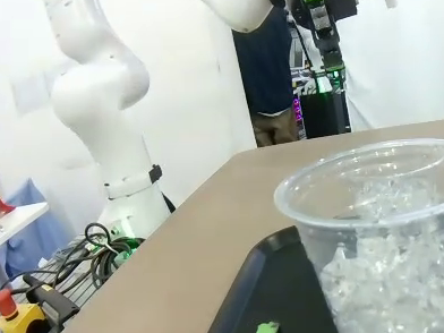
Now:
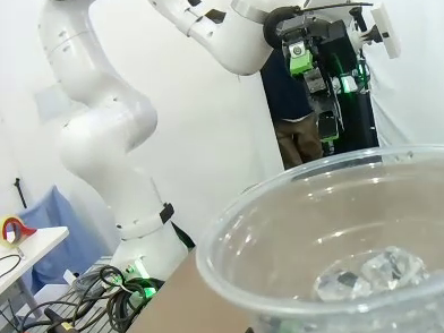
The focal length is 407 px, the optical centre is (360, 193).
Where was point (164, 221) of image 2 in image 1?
[153, 181]
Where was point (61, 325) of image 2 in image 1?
[41, 287]
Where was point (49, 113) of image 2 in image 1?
[27, 105]
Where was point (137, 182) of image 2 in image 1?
[129, 139]
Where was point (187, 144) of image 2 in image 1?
[166, 134]
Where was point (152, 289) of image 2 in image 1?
[138, 249]
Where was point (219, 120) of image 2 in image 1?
[198, 110]
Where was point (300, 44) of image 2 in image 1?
out of view
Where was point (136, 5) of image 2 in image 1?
out of view
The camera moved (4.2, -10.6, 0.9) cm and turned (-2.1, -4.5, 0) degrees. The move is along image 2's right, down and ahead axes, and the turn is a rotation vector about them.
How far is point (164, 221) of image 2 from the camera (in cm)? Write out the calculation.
In image 1: (153, 181)
Lens distortion: too large to triangulate
Estimated depth ≈ 74.6 cm
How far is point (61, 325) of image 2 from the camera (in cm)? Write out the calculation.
In image 1: (41, 287)
Lens distortion: too large to triangulate
Estimated depth ≈ 61.5 cm
